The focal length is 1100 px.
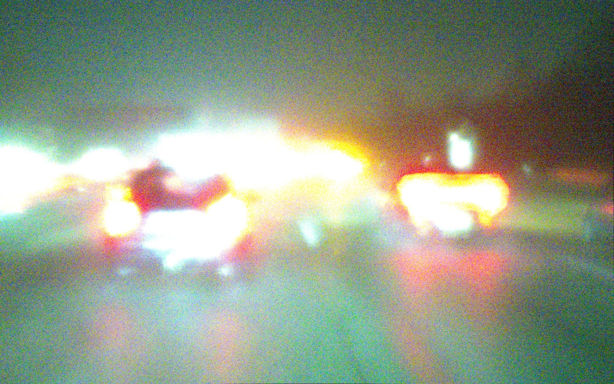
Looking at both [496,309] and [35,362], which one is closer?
[35,362]

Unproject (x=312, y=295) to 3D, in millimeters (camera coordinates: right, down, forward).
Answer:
(83, 1137, 11714)

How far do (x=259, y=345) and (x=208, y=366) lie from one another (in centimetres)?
84

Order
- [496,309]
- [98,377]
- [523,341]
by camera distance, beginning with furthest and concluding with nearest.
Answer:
1. [496,309]
2. [523,341]
3. [98,377]

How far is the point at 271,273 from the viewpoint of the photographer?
12.0m

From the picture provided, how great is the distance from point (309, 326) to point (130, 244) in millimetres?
2652

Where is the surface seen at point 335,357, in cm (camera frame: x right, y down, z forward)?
(23, 126, 824)

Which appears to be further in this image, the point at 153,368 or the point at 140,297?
the point at 140,297

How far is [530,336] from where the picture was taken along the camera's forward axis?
364 inches

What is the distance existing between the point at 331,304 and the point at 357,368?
3147 millimetres

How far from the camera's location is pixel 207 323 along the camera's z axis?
9611mm

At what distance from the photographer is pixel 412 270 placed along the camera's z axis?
550 inches

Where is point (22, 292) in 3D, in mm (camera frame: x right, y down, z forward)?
(-2986, 1092, 11571)

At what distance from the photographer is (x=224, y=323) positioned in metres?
9.45

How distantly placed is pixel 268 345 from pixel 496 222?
9.58 metres

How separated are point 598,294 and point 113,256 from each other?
206 inches

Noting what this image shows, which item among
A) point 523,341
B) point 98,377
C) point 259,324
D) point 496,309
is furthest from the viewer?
point 496,309

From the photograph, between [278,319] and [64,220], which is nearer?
[278,319]

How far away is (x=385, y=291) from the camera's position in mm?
12157

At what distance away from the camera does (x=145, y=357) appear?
821cm

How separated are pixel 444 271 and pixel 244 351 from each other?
19.0 feet

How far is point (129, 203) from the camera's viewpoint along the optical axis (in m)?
11.4

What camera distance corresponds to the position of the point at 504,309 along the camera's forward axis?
10678 mm
